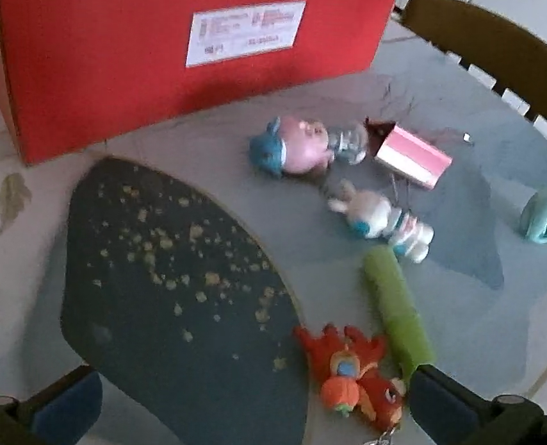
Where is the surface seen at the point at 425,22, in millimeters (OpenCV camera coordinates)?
(195, -258, 556)

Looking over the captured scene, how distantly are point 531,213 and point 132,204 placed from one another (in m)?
0.24

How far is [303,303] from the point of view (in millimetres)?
220

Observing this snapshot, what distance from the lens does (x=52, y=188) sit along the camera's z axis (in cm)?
23.8

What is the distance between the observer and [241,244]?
0.775 feet

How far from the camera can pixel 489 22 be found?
1.682 feet

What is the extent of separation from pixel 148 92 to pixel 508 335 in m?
0.24

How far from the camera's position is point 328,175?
0.929 ft

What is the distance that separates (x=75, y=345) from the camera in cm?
18.3

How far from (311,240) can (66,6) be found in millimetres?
167

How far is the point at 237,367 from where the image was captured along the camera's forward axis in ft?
0.63

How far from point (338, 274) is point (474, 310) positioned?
78 millimetres

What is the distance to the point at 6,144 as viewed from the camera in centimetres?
25.4

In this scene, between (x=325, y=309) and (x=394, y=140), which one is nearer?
(x=325, y=309)

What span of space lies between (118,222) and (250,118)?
120mm

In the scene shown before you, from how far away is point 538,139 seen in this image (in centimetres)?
38.2

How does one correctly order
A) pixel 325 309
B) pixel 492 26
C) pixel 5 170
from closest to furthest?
pixel 325 309 < pixel 5 170 < pixel 492 26

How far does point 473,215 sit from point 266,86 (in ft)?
0.54

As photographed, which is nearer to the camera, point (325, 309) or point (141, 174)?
point (325, 309)

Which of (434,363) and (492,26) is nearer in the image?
(434,363)

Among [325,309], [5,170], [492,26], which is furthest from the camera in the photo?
[492,26]

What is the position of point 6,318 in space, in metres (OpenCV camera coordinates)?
(-0.117, 0.041, 0.184)

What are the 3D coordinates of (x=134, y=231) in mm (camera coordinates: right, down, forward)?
(-68, 4, 230)
